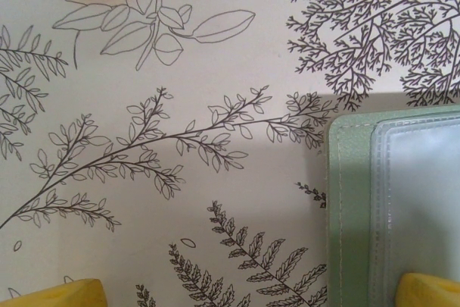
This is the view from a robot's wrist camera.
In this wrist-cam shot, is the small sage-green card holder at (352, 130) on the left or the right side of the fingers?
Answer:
Right.
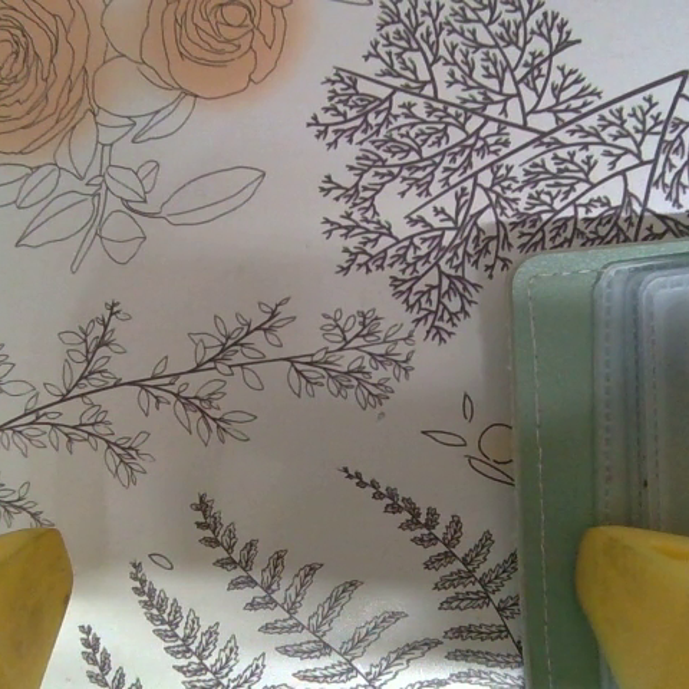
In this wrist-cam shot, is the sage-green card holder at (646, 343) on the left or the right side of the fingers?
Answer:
Right.
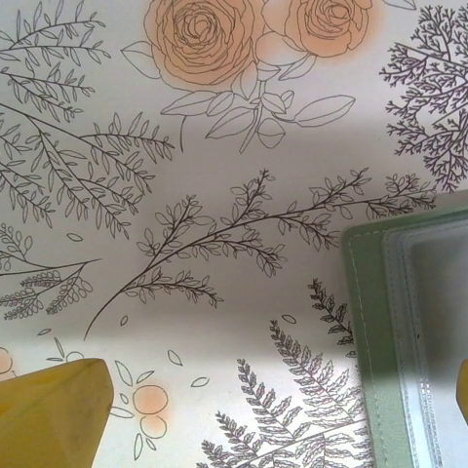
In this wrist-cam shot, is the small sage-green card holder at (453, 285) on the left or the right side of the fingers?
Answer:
Right.
